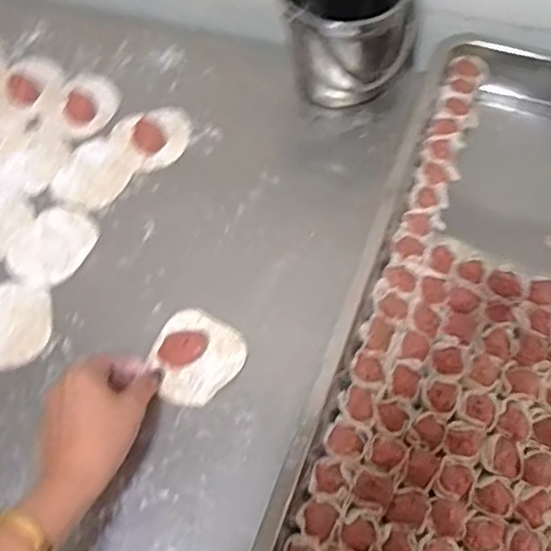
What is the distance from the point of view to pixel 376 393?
54.0 centimetres

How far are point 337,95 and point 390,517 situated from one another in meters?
0.42

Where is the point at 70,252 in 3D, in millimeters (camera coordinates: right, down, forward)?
(-194, -25, 655)

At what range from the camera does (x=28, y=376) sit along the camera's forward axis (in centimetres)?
61.2

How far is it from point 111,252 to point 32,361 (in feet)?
0.39

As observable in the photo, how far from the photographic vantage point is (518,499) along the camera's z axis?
1.639 ft

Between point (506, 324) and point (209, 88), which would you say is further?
point (209, 88)

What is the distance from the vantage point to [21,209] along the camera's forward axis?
685 mm

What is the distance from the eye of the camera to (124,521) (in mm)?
554

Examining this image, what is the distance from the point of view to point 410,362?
1.801 ft

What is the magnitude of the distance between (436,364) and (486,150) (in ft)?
1.29

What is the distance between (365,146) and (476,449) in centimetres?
32.3

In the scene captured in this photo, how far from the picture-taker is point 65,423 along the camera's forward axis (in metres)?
0.51

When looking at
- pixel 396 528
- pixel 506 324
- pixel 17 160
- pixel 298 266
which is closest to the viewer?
pixel 396 528

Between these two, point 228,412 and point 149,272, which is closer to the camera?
point 228,412

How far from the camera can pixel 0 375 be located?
61.6 centimetres

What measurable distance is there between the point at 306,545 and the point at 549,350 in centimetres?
24.3

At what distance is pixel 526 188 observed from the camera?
808 mm

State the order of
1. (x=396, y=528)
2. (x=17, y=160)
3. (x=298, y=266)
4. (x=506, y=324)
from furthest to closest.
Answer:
1. (x=17, y=160)
2. (x=298, y=266)
3. (x=506, y=324)
4. (x=396, y=528)

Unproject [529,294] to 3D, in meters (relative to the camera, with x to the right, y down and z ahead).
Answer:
(0.219, 0.016, 0.561)

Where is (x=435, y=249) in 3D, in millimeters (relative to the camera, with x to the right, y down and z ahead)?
(145, -24, 589)

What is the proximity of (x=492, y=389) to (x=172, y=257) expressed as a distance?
0.31m

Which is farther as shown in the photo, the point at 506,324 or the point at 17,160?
the point at 17,160
